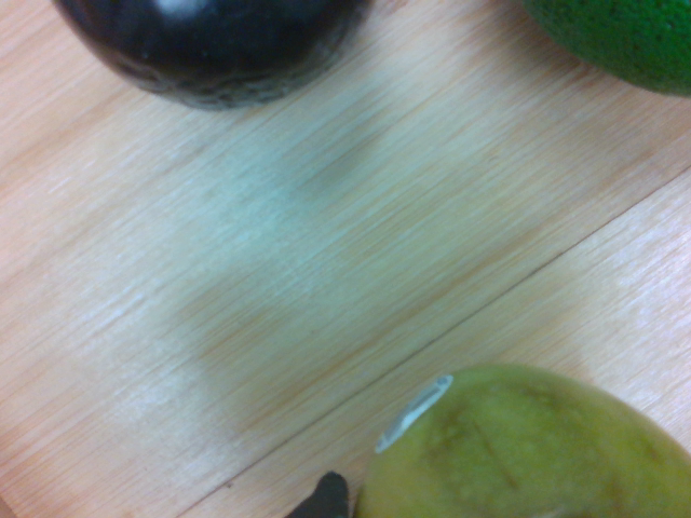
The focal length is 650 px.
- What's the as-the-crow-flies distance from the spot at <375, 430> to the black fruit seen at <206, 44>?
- 10.1 centimetres
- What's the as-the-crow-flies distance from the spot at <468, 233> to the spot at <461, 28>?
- 5.0 centimetres
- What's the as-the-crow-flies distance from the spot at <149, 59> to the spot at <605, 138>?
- 11.2 centimetres
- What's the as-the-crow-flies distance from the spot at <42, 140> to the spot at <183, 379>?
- 6.6 centimetres
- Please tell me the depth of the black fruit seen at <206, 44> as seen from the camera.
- 11.0 centimetres
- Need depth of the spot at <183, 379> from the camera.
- 16.1 centimetres
